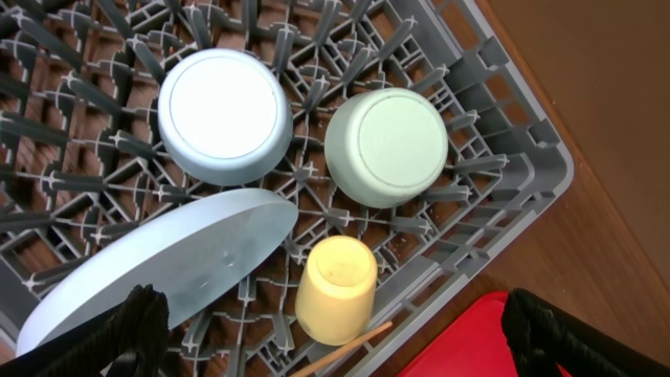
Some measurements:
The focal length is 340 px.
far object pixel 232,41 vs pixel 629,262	Pixel 629,262.
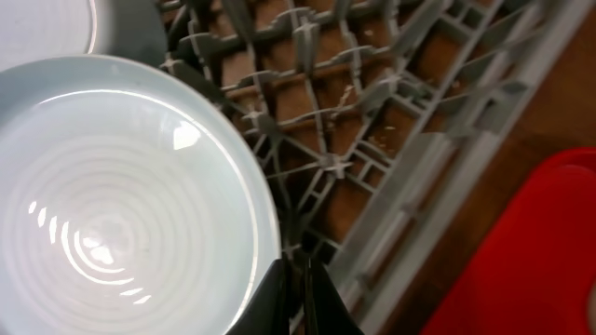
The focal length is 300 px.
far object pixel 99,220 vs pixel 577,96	Pixel 577,96.
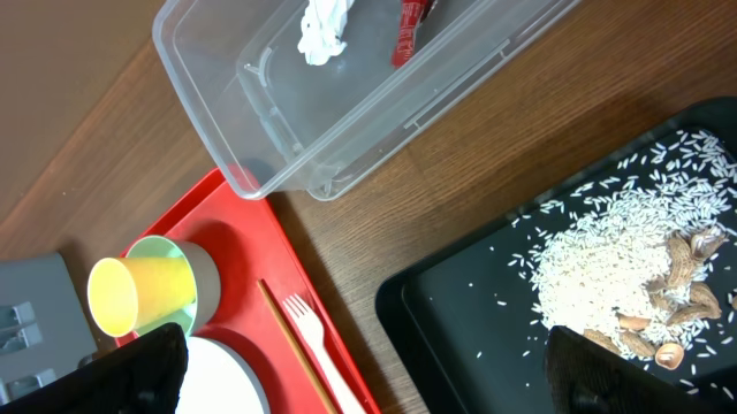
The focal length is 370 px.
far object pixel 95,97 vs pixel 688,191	Pixel 95,97.
